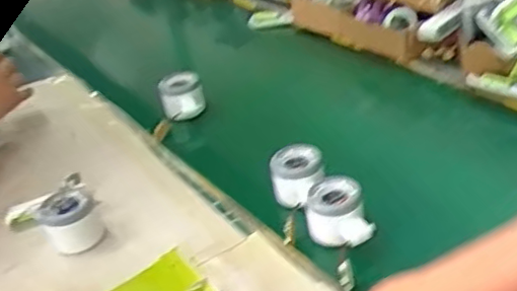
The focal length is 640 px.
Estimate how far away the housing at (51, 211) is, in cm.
75.1
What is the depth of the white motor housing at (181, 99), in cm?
94.6
